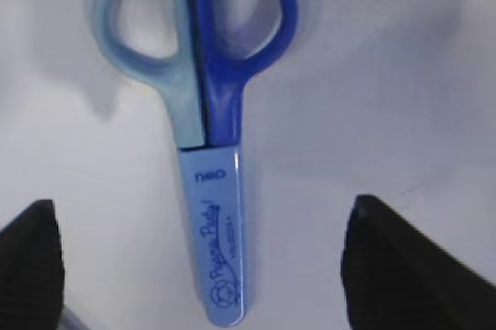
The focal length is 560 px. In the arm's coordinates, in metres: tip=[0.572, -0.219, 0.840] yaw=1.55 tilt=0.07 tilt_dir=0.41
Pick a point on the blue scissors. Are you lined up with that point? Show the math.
Blue scissors: at (205, 130)
Spot straight below the gripper: (195, 125)
Offset right in the picture ≈ 0.003 m
Offset up in the picture ≈ -0.003 m
Picture right, in the arm's axes = (cos(yaw), sin(yaw)) = (cos(1.55), sin(1.55)) = (0.021, 1.000)
Picture up, in the arm's axes = (-sin(yaw), cos(yaw)) = (-1.000, 0.021)
Move = offset right * picture right + offset up * picture up = 0.003 * (0.021, 1.000) + (-0.003) * (-1.000, 0.021) = (0.003, 0.003) m
New position = tip + move = (0.572, -0.219) + (0.003, 0.003) = (0.575, -0.216) m
Distance to move = sqrt(0.003^2 + 0.003^2) = 0.004 m
Lined up (within 0.02 m)? 0.004 < 0.02, so yes
